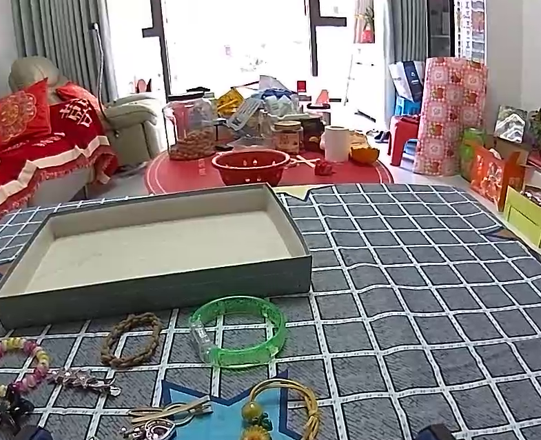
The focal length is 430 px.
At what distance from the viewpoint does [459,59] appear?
7.877ft

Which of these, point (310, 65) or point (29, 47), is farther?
point (310, 65)

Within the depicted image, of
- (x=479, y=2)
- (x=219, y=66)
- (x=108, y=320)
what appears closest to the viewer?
(x=108, y=320)

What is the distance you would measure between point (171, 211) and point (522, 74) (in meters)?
2.763

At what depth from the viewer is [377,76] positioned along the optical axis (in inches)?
146.48

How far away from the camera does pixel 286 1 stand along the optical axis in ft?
14.536

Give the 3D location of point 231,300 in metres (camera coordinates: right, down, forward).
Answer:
(-0.032, 0.066, 0.343)

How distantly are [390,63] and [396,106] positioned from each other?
391 mm

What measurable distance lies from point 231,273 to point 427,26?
3.553m

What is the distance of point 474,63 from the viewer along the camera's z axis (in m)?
2.339

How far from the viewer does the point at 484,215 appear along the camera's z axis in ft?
1.756

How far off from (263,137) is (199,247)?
3.235 feet

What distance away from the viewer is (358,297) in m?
0.364

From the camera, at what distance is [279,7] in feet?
14.618

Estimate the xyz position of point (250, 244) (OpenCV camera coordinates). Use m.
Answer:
(-0.022, 0.027, 0.464)

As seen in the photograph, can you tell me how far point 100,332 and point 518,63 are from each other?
9.738 feet

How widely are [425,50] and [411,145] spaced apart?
1097mm

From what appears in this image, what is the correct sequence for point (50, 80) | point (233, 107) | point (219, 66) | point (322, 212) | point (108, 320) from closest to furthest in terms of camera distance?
point (108, 320)
point (322, 212)
point (233, 107)
point (50, 80)
point (219, 66)

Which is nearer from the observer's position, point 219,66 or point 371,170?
point 371,170

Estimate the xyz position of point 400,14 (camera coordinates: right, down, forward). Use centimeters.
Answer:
(109.0, -175.0, 314.0)

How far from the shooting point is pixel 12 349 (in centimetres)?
30.1

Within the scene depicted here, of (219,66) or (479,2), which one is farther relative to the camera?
(219,66)

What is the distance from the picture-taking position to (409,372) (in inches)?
10.71
